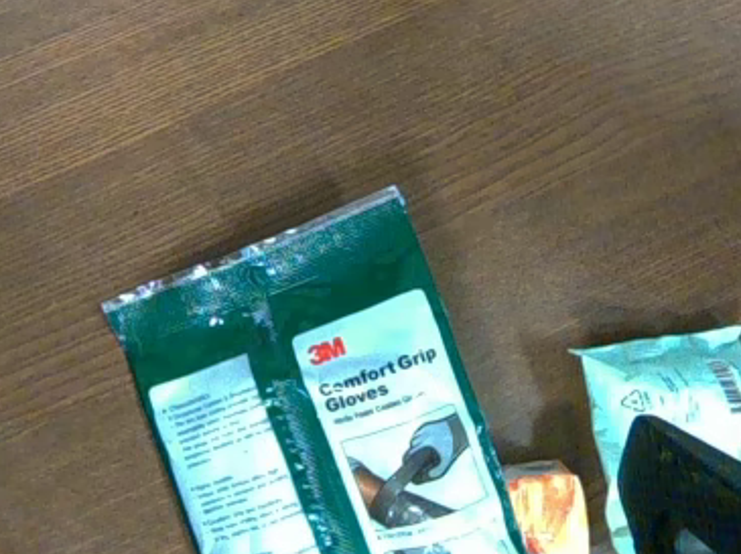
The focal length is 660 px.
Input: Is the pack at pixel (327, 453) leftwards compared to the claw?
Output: No
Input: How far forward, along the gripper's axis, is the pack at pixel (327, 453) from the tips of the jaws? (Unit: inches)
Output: About 5.2 inches
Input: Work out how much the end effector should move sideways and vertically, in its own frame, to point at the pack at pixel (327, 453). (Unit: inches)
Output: Right by 0.5 inches, down by 5.2 inches
